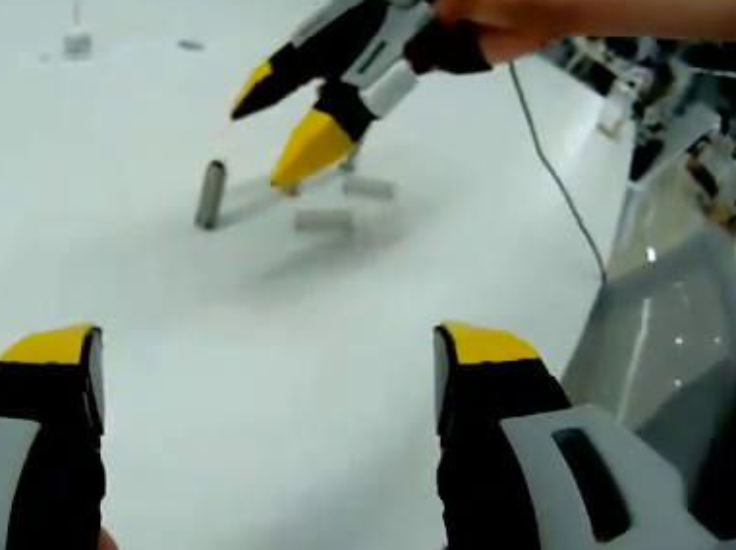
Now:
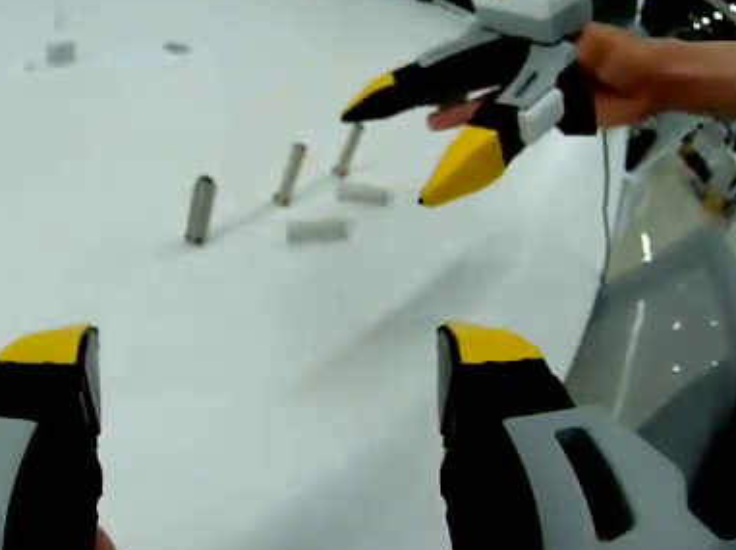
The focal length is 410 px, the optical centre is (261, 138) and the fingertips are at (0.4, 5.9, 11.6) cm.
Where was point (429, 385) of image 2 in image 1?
[427, 384]
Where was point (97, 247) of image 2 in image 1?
[108, 231]
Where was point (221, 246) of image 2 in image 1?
[230, 231]
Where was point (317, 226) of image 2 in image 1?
[325, 216]
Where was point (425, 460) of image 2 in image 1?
[423, 459]
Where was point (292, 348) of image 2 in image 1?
[297, 339]
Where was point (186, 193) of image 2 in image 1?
[197, 178]
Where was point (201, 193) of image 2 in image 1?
[212, 178]
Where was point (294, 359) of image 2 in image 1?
[299, 351]
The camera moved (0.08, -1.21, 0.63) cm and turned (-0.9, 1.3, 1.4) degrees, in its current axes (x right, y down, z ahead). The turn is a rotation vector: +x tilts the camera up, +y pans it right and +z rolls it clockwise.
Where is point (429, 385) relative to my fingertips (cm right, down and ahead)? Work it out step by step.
Same point in image 1: (427, 384)
Lens distortion: too large to triangulate
Estimated depth ≈ 21.7 cm
Right of the camera ≈ 11.0 cm
Down from the camera ≈ 16.2 cm
Offset = (right, down, depth) - fingertips = (11.0, 16.2, 21.7) - (0.4, 5.9, 11.6) = (10.6, 10.3, 10.1) cm
Between the fingers? no
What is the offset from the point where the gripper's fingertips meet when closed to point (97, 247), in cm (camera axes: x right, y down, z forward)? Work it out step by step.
Same point in image 1: (108, 231)
Lens distortion: too large to triangulate
Estimated depth ≈ 25.9 cm
Right of the camera ≈ -11.3 cm
Down from the camera ≈ 7.5 cm
Offset = (right, down, depth) - fingertips = (-11.3, 7.5, 25.9) - (0.4, 5.9, 11.6) = (-11.7, 1.6, 14.3) cm
Between the fingers? no
